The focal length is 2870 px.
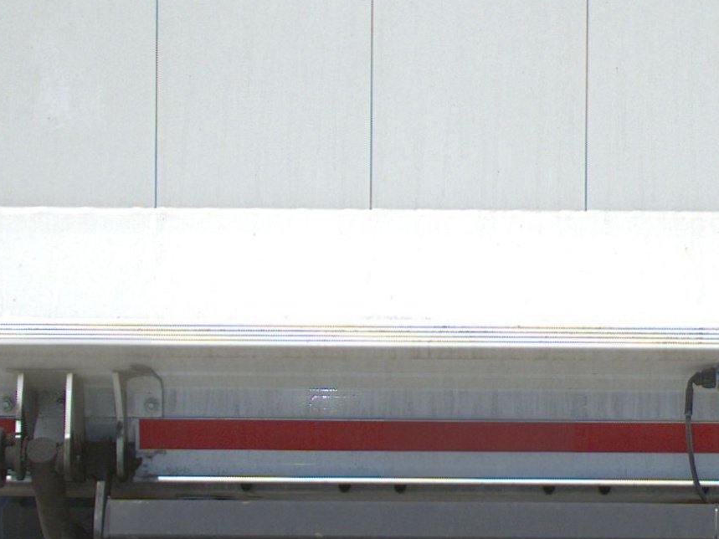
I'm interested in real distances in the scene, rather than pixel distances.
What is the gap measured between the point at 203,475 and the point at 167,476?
8 centimetres

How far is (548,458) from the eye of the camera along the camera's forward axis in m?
4.43

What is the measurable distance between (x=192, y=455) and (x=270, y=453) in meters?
0.13

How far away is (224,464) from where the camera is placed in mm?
4640

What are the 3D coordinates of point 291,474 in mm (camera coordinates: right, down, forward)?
(-109, 329, 4638)

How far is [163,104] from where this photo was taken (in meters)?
4.86

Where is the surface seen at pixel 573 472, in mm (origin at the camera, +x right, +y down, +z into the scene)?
(345, 325, 4612)

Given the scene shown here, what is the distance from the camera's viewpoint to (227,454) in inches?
183

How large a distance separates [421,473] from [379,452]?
8cm

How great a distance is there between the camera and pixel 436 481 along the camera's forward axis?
4833mm

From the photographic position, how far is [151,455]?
4.72 metres

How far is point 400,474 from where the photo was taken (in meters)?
4.64

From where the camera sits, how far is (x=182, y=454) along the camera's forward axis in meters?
4.64

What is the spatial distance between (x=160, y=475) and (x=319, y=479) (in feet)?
0.85

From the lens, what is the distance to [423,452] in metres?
4.64

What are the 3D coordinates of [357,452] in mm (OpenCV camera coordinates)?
(-2, 294, 4629)
